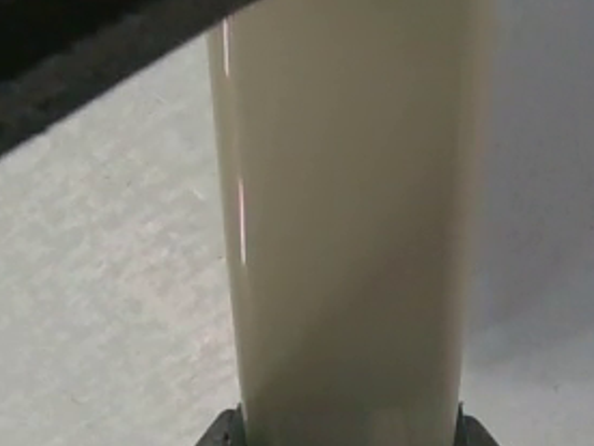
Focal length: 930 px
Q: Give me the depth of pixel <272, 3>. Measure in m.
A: 0.091 meters
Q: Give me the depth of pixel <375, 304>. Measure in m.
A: 0.105 meters
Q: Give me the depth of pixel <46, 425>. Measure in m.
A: 0.174 meters
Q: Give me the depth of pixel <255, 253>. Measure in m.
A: 0.103 meters
